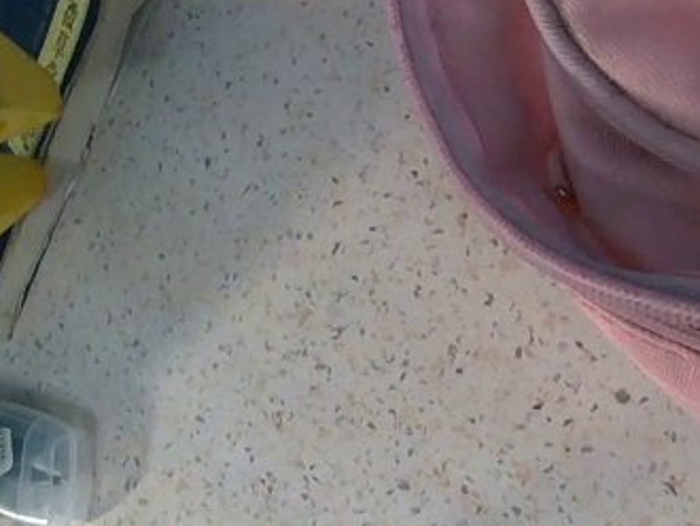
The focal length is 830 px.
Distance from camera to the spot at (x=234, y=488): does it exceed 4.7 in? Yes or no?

Yes.

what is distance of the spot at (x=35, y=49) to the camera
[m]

0.371

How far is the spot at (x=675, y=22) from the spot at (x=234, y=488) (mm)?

203

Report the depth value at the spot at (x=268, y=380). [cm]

27.5

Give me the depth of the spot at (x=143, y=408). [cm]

31.5

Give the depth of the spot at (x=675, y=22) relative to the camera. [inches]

5.6

